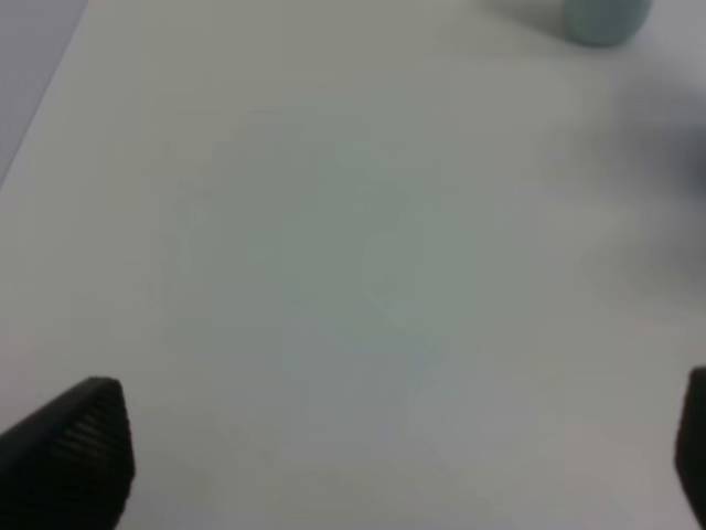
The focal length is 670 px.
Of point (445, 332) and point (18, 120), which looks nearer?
point (445, 332)

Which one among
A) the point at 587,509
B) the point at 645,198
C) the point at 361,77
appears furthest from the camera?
the point at 361,77

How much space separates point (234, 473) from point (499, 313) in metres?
0.163

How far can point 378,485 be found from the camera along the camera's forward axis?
0.315 meters

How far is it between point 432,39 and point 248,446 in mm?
357

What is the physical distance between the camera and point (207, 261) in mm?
406

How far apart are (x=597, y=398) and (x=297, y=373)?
152mm

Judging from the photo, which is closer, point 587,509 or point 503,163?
point 587,509

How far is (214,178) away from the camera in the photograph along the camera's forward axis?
452 mm

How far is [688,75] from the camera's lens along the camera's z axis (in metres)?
0.489

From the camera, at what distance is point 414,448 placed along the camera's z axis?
0.325m

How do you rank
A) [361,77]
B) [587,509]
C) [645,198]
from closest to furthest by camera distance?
1. [587,509]
2. [645,198]
3. [361,77]

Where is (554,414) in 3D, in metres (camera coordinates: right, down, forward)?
(0.100, 0.076, 0.333)

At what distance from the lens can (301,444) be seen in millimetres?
330

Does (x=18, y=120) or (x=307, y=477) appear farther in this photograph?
(x=18, y=120)

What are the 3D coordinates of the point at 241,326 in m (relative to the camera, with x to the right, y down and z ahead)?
(-0.062, 0.036, 0.375)

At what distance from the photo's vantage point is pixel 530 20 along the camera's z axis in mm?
544

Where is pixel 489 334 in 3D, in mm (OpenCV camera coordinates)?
(74, 39, 363)

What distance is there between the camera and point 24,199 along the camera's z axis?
1.470ft

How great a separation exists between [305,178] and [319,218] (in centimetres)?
3.8

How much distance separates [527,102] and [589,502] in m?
0.285

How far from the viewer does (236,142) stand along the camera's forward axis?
1.551ft

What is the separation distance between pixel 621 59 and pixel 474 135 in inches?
5.44
